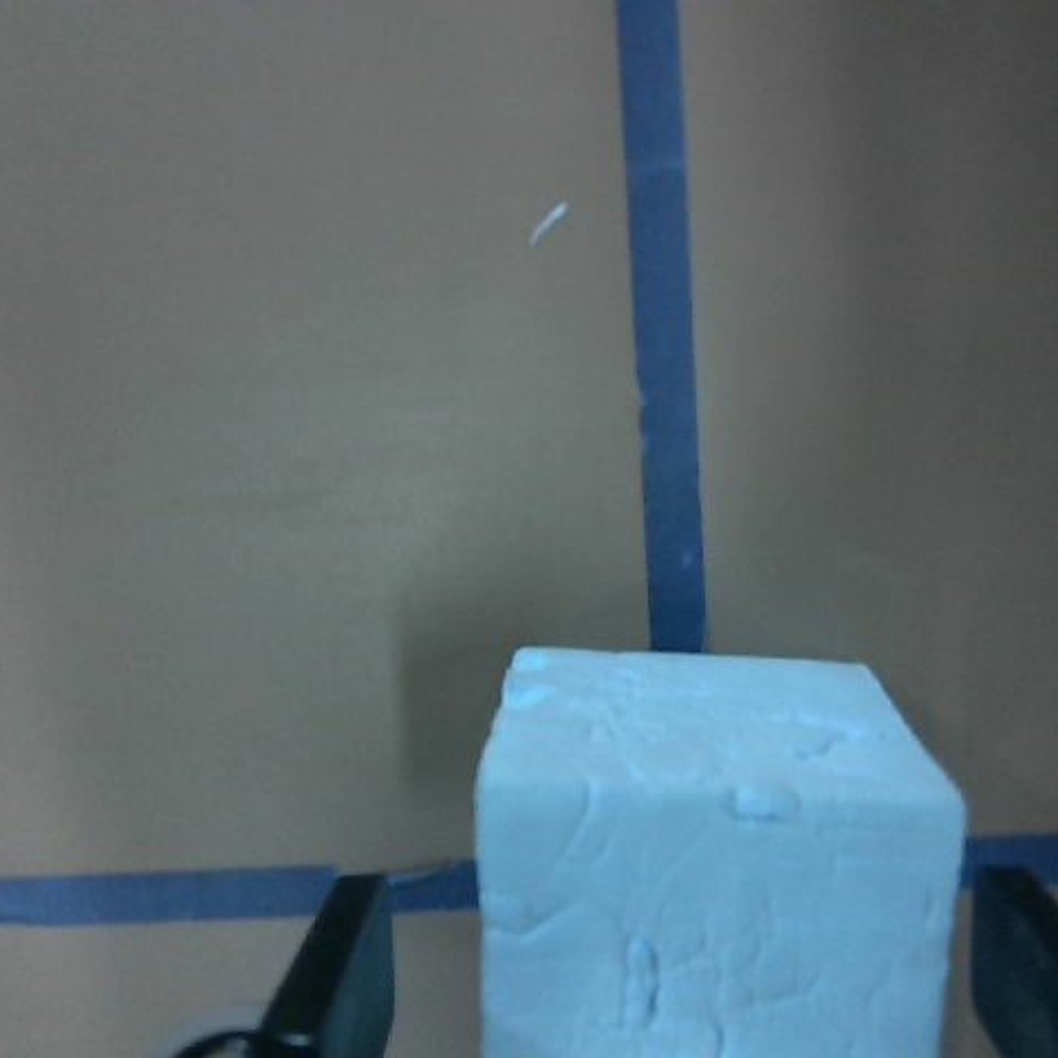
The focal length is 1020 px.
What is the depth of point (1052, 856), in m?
0.183
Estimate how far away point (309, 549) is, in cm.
17.8
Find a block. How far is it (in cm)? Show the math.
Position in the image: (719, 838)
Edge pixels: (477, 853), (959, 853)
Apparent span = 959 - 477 = 482 px
Real span: about 5.7 cm
Depth = focal length * real span / apparent span = 1020 * 5.7 / 482 = 12.1 cm
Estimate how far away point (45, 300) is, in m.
0.172
